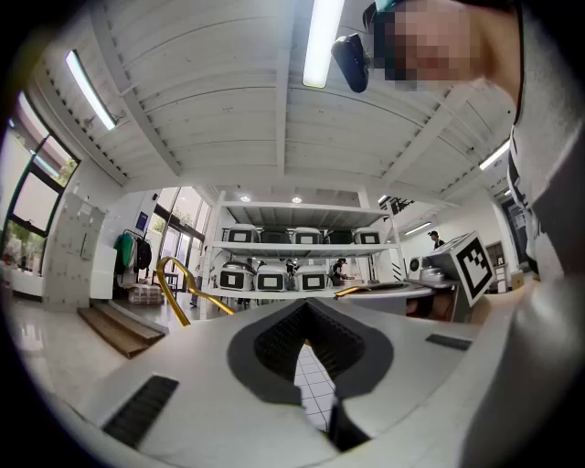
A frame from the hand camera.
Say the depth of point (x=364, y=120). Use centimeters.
130.0 cm

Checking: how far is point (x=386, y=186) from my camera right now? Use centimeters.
224.9 cm

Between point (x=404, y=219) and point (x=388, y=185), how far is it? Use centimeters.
291.1 cm

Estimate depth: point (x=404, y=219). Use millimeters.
4186 mm

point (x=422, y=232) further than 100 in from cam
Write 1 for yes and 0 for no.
1

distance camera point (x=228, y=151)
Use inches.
67.7 in

